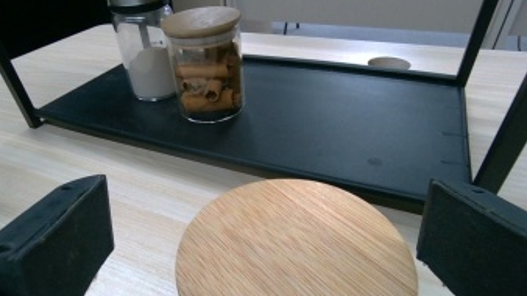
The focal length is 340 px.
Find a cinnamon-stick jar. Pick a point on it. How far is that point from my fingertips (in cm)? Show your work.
Where the fingertips would meet: pixel (259, 185), depth: about 11.2 cm
Cinnamon-stick jar: pixel (201, 28), depth: about 27.4 cm
Forward = object depth - fingertip depth = 27.4 - 11.2 = 16.2 cm
Right of the fingertips: about -3.3 cm
Down from the fingertips: about -11.7 cm
Total distance = sqrt(forward^2 + right^2 + down^2) = sqrt(16.2^2 + (-3.3)^2 + (-11.7)^2) = 20.3 cm
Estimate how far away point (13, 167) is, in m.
0.31
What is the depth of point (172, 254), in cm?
21.8
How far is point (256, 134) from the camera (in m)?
0.31
